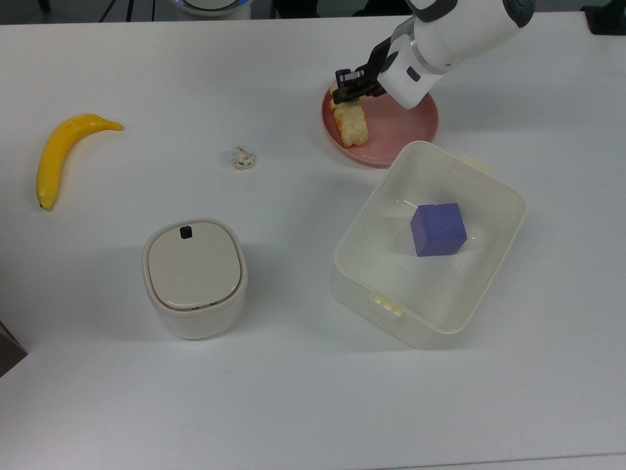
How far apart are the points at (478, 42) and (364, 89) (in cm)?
21.7
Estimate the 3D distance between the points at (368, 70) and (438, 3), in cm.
17.1
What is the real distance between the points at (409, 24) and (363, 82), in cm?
12.3
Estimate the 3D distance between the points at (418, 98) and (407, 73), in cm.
3.6
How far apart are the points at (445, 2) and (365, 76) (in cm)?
18.5
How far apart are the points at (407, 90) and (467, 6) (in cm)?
12.7
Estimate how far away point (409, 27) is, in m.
0.76
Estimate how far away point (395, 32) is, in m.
0.79
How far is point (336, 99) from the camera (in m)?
0.95
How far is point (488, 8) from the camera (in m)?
0.66
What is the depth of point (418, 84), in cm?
76.9
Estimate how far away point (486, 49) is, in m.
0.71
